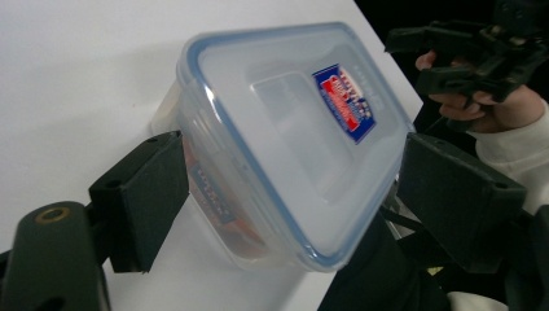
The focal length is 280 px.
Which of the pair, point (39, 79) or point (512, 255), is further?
point (39, 79)

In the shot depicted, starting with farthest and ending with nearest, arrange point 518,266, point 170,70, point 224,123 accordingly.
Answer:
1. point 170,70
2. point 224,123
3. point 518,266

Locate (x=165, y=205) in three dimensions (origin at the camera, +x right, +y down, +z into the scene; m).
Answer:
(-0.035, 0.016, 0.089)

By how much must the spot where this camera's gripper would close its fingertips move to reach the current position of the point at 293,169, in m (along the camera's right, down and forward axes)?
(0.004, 0.011, 0.022)

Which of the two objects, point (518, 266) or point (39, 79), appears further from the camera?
point (39, 79)

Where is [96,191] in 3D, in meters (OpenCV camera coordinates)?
(-0.043, 0.009, 0.067)

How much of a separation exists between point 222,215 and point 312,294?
9.9cm

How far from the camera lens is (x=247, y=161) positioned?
114 millimetres

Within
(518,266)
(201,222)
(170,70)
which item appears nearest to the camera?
(518,266)

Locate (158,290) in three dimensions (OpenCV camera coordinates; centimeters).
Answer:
(-5.7, 6.6, 13.7)

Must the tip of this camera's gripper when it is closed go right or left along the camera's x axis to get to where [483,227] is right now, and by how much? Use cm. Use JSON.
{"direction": "right", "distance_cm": 5.2}

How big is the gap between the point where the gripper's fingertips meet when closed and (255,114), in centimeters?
2.7

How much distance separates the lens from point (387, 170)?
0.185 metres

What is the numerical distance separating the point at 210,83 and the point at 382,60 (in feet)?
1.611

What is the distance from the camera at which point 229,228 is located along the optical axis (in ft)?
0.490

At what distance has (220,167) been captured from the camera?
12.3 centimetres

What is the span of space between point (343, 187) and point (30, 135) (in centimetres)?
15.3

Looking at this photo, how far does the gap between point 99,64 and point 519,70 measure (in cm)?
34.1

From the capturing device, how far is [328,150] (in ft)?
0.498

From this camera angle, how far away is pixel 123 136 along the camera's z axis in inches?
6.13

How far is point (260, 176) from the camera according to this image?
0.381 ft

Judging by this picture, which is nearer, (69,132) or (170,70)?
(69,132)

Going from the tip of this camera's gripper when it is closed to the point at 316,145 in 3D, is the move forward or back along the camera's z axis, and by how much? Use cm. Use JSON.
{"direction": "forward", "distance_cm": 3.9}

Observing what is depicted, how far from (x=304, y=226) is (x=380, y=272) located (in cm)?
25.0

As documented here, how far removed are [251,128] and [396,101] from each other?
175mm

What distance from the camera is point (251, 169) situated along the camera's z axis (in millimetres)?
114

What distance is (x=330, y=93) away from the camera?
0.574ft
